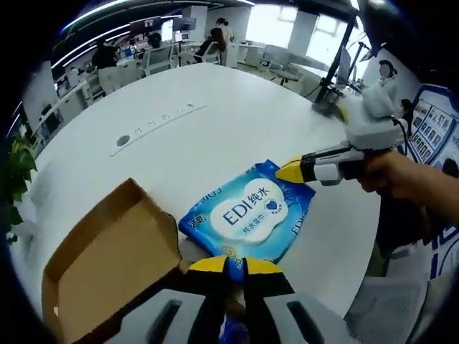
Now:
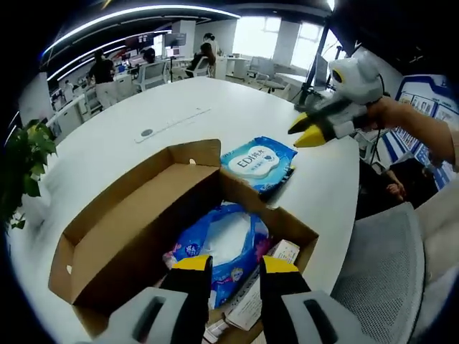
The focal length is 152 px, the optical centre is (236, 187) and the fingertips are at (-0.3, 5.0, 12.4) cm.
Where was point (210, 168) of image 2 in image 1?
[169, 255]
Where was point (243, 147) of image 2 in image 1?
[237, 181]
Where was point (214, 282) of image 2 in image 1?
out of view
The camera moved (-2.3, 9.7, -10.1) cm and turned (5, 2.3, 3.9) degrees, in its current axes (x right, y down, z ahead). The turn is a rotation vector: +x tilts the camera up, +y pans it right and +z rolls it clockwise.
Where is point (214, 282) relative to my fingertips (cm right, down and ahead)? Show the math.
Same point in image 1: out of view, so can't triangulate
Depth by eye: about 15.2 cm
Right of the camera: about -2.6 cm
Down from the camera: about 11.1 cm
Offset = (right, down, depth) - fingertips = (-2.6, 11.1, 15.2) - (-0.3, 5.0, 12.4) = (-2.3, 6.1, 2.8) cm
Would closing now pinch that exact spot? no
